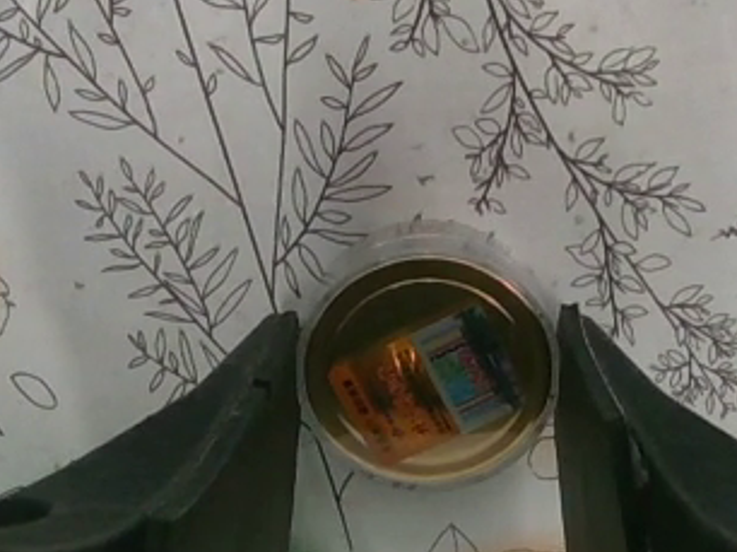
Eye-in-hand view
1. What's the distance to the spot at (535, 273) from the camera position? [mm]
about 149 mm
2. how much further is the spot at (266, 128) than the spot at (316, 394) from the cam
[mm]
about 35 mm
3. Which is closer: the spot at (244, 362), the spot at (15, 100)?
the spot at (244, 362)
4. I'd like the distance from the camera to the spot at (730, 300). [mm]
about 149 mm
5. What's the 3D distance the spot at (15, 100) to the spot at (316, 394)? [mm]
about 71 mm
